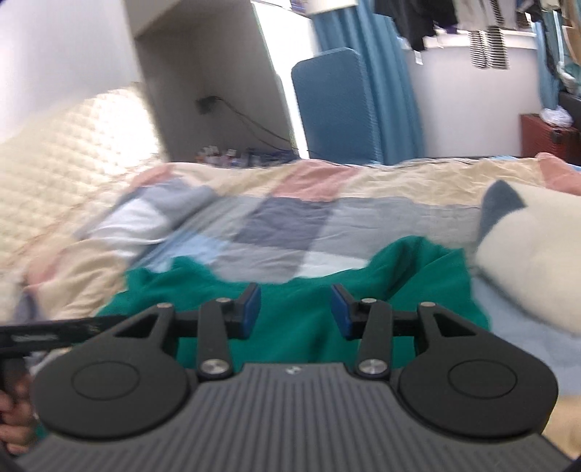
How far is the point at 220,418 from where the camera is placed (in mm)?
41

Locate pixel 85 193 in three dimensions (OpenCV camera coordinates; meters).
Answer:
(-0.778, -0.129, 0.772)

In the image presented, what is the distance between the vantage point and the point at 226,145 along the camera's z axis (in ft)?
4.826

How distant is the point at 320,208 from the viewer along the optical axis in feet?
1.815

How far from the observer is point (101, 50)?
76.6cm

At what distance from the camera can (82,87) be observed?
743mm

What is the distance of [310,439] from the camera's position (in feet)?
0.121

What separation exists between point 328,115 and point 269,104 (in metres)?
0.318

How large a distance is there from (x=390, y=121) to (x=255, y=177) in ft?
4.703

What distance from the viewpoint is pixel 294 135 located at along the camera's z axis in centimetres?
134.6

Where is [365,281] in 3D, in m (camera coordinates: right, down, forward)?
(0.070, 0.053, 0.261)

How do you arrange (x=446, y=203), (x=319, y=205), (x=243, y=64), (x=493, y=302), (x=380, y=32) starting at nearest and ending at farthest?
(x=493, y=302) → (x=446, y=203) → (x=319, y=205) → (x=243, y=64) → (x=380, y=32)

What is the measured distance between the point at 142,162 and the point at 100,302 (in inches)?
29.42

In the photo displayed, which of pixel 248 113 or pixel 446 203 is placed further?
pixel 248 113

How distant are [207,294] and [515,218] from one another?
40.6cm

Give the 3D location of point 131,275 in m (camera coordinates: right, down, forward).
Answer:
(-0.288, 0.082, 0.405)

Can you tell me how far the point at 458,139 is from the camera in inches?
69.35

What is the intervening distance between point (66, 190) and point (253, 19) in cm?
112.4

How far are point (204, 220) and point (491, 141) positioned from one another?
213.0 centimetres

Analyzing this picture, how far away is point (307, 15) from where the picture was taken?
4.959 feet

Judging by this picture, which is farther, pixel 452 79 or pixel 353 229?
pixel 452 79

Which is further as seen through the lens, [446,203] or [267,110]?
[267,110]

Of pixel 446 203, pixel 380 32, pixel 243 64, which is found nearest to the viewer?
pixel 446 203
